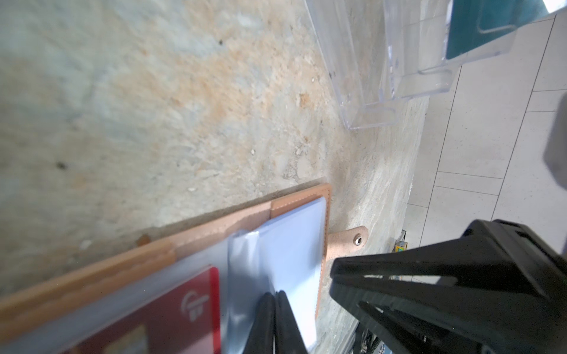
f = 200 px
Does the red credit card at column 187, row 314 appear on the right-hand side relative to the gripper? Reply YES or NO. NO
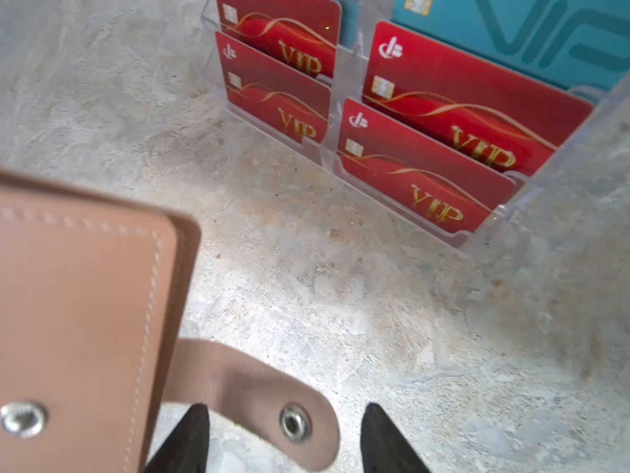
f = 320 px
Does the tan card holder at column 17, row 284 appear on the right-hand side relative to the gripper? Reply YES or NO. NO
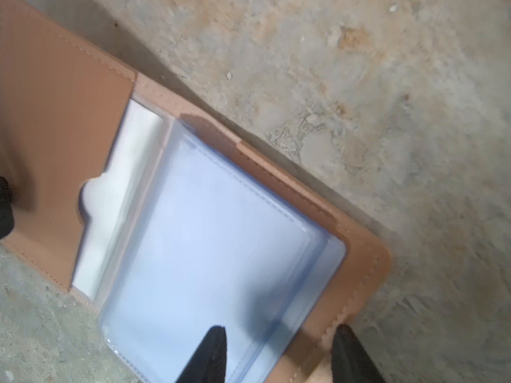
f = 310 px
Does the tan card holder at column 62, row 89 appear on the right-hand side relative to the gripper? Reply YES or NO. NO
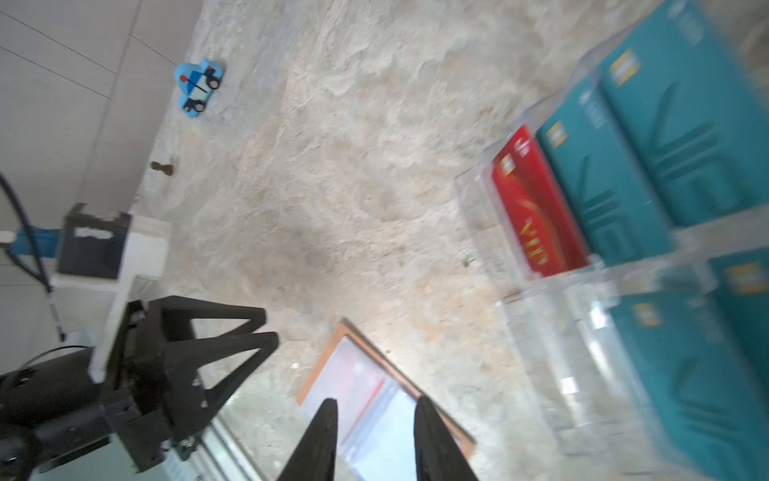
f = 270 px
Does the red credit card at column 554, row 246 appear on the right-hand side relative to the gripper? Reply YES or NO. YES
